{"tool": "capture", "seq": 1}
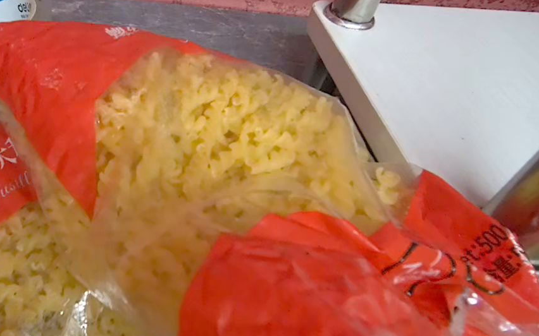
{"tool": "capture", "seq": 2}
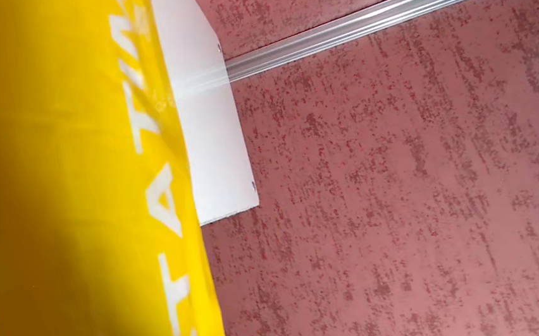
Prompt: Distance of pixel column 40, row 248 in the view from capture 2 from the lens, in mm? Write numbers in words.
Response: sixty millimetres

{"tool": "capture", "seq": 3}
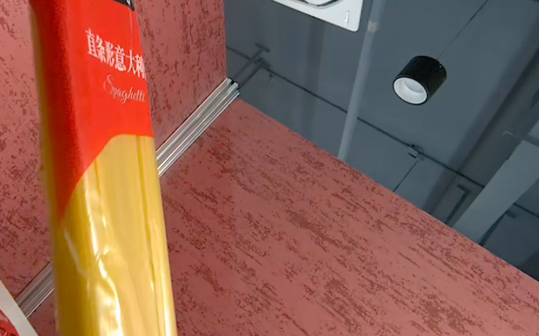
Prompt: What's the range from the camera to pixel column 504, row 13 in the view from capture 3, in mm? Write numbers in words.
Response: two thousand nine hundred millimetres

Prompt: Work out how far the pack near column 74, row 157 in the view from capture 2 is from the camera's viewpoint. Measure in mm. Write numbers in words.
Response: sixty-four millimetres

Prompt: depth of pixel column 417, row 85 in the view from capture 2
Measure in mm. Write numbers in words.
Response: eight hundred forty-three millimetres

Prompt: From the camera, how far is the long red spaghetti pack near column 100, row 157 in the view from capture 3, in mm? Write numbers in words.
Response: one hundred sixty millimetres

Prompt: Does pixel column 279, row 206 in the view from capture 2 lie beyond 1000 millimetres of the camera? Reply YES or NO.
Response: NO

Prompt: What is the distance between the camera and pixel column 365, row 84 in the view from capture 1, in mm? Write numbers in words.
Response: two hundred fifty-one millimetres

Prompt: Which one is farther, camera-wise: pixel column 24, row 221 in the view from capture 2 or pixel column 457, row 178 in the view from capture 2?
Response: pixel column 457, row 178 in the view from capture 2

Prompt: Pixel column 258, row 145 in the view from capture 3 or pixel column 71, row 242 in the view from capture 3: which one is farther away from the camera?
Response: pixel column 258, row 145 in the view from capture 3

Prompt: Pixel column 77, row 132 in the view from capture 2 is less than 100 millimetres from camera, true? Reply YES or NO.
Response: YES

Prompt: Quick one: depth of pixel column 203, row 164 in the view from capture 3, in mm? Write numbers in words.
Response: nine hundred forty millimetres

